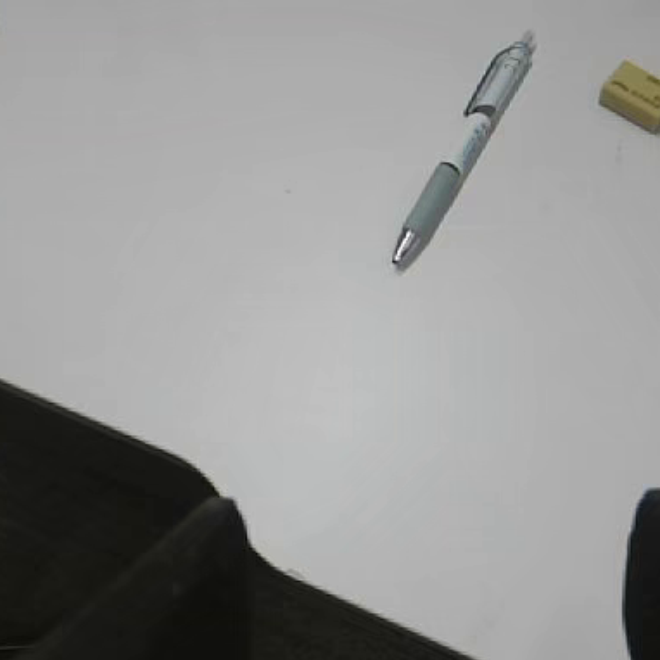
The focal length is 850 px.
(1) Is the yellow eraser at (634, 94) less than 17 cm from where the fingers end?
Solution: no
